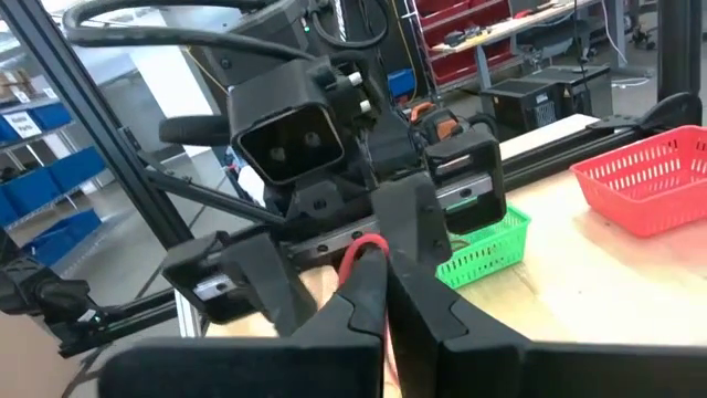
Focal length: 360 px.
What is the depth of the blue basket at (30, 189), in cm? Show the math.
Physical span ≈ 29.8 cm
Edge pixels: (24, 175), (40, 207)
Span in the image = √((40 - 24)² + (207 - 175)²) = 36 px
Distance from the camera = focal length · physical span / span in the image = 360 · 29.8 / 36 = 298.0 cm
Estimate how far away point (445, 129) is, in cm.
205.2
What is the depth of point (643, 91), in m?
2.454
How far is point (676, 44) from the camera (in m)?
1.393
